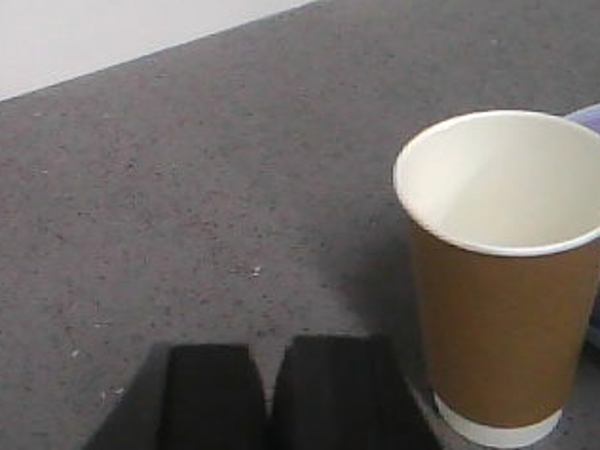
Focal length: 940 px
Question: camera to pixel [82, 333] distance pls
I need it in m. Roughly is fine. Digits only.
Answer: 0.50

Question: Length of the straight line joining pixel [225, 188] and pixel [217, 37] in m? Roughly is fine. Digits only.
Answer: 0.20

Question: Let me know how far beyond pixel [430, 293] pixel [249, 253] sits along the viewing direction. I need it in m. Roughly is fine. Digits only.
Answer: 0.16

Question: which one closer to camera, pixel [217, 37] or pixel [225, 188]?
Answer: pixel [225, 188]

Question: As seen in the photo, which lies farther from the camera: pixel [545, 131] or pixel [346, 92]?
Answer: pixel [346, 92]

Question: how far is it pixel [346, 92] to pixel [82, 333]
I need it in m. Roughly is fine. Digits only.
Answer: 0.26

